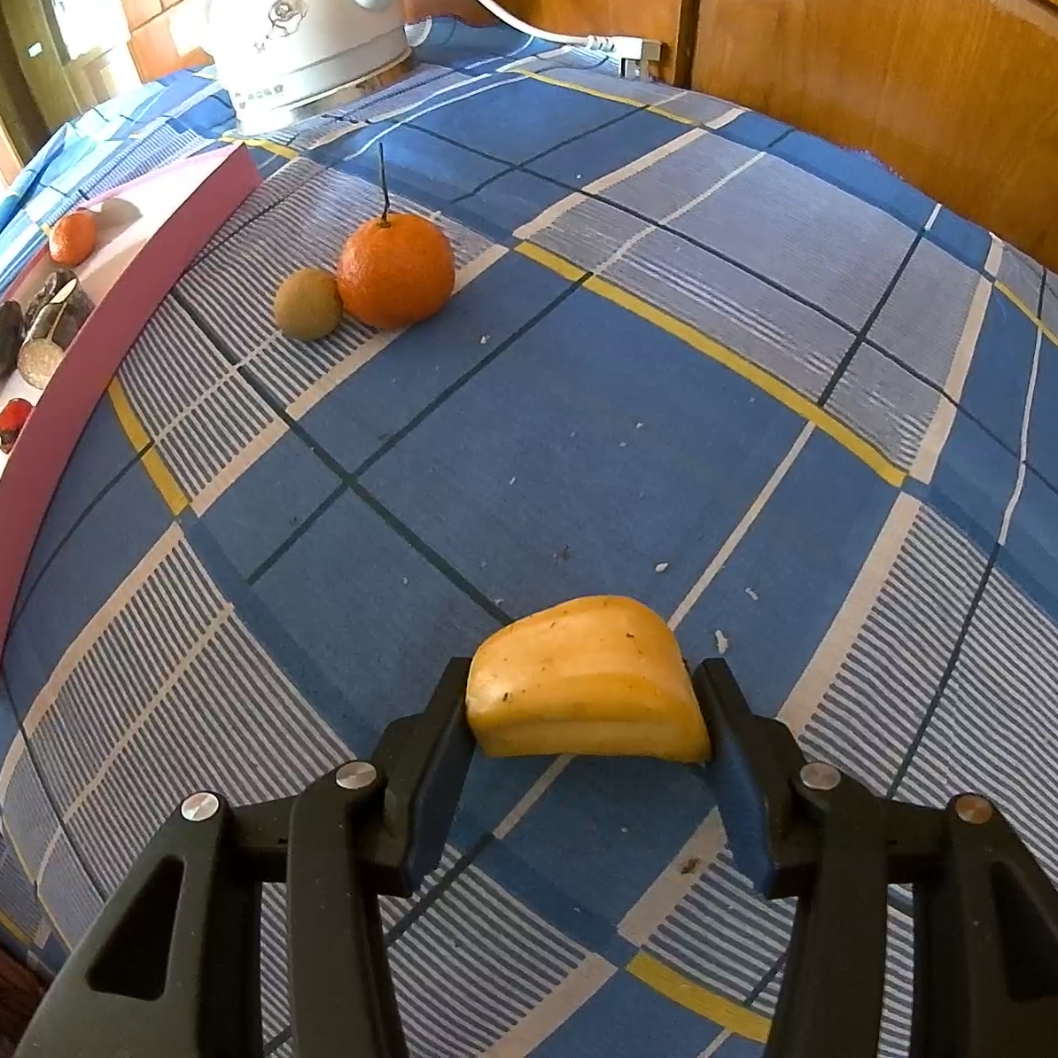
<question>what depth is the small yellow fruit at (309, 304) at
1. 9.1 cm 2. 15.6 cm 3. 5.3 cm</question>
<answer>2</answer>
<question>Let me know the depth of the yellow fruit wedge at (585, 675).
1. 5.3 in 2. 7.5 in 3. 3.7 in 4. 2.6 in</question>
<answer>3</answer>
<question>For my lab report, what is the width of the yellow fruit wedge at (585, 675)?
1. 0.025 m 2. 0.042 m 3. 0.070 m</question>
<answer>2</answer>
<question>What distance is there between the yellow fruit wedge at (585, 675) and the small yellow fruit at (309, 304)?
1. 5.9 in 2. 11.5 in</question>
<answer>1</answer>
